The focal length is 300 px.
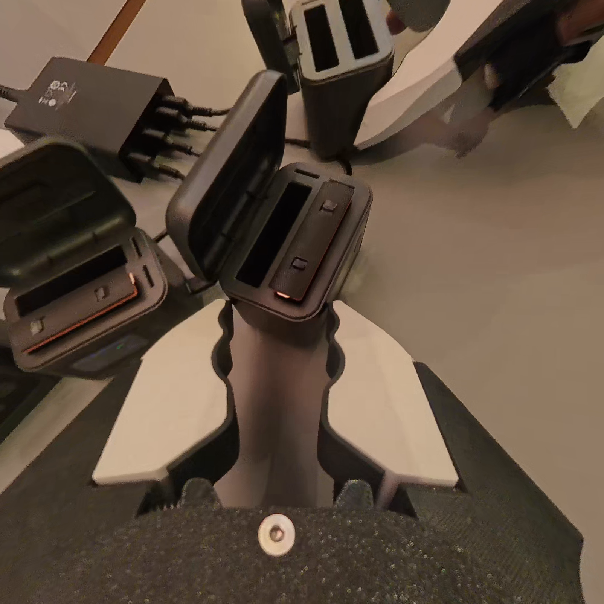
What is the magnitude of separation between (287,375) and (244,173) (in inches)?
4.00

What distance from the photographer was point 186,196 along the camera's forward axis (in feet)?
0.315

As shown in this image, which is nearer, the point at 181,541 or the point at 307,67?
the point at 181,541

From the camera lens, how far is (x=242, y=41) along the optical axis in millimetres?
261

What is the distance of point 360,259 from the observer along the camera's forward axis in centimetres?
18.7

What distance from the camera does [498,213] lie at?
193mm

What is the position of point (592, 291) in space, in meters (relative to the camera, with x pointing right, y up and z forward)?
(0.152, 0.004, 0.173)

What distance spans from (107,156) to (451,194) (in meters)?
0.220

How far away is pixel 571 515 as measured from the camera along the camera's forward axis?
0.449ft

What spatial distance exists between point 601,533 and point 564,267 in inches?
5.03

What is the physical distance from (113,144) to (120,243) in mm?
99

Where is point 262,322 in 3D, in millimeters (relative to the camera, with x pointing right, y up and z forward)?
(-20, -10, 146)

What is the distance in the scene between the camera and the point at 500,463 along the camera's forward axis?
0.065 metres

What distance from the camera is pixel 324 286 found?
125 millimetres

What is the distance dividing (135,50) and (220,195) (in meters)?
0.262

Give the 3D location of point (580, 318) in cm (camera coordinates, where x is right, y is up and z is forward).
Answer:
(14.3, -1.0, 16.8)

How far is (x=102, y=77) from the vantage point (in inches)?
8.57

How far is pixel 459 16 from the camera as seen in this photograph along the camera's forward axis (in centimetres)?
14.6

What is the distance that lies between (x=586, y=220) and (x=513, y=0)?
0.119 meters
